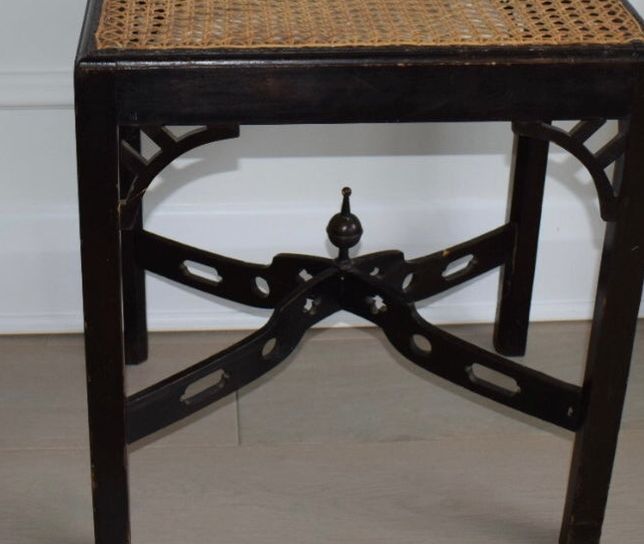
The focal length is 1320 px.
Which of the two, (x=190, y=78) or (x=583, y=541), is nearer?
(x=190, y=78)

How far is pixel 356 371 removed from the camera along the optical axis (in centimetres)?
155

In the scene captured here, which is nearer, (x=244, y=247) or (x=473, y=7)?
(x=473, y=7)

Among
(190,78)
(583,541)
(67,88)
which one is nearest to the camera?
(190,78)

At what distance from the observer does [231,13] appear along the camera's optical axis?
3.57 ft

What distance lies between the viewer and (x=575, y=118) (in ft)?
3.54

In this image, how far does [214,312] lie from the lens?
5.31 feet

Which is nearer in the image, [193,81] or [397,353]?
[193,81]

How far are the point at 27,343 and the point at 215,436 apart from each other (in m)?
0.30

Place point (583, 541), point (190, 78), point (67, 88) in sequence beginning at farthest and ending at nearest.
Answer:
point (67, 88) → point (583, 541) → point (190, 78)

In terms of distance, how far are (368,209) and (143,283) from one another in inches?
11.0

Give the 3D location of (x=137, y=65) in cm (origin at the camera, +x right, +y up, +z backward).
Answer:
(-14, 16, -102)

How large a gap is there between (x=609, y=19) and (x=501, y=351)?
59 centimetres

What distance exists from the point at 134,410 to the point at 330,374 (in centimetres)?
41

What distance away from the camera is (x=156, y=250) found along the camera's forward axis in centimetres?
144

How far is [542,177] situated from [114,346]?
556mm

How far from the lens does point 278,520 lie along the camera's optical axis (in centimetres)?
131

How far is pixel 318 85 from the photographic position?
1.04 metres

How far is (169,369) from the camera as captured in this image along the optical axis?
1.54m

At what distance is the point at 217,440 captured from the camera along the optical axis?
56.2 inches

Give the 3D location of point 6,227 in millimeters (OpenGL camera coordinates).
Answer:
(-371, 52, -1558)

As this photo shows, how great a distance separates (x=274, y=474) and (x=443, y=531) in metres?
0.19

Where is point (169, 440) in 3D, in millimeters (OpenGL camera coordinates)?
(-164, -180, -1429)
